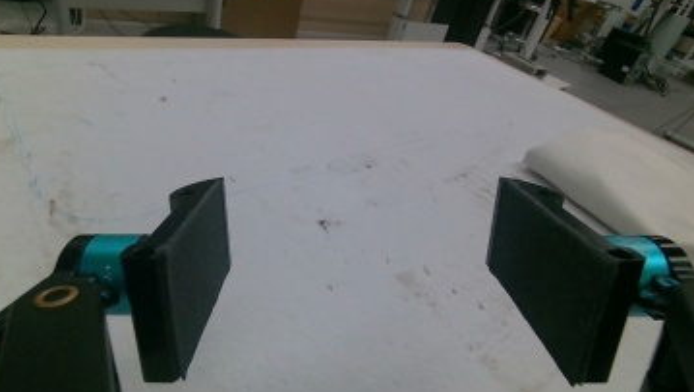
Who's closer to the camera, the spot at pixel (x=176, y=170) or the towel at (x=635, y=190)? The spot at pixel (x=176, y=170)
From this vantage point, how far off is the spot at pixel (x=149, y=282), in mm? Approx. 69 millimeters
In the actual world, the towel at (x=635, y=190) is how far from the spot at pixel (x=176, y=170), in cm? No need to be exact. Approx. 31 centimeters
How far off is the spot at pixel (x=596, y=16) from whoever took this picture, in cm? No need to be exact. Approx. 367 centimeters
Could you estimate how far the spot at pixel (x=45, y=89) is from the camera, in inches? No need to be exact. Approx. 10 inches
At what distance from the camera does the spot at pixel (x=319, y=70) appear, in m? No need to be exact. Approx. 0.41 meters
